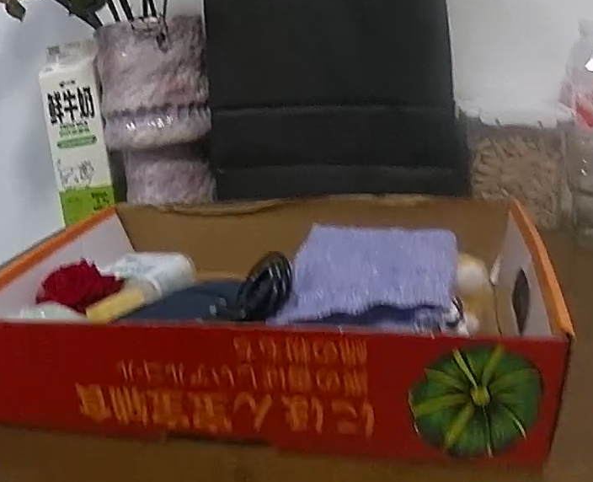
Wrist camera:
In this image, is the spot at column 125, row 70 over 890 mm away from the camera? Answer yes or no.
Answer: no
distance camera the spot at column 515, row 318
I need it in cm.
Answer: about 36.8 cm
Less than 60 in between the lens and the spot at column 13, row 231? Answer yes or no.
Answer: yes
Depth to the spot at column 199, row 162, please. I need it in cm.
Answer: about 72.0 cm
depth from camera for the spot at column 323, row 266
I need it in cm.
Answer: about 36.1 cm
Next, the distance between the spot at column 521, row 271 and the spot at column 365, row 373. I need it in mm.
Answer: about 164 mm
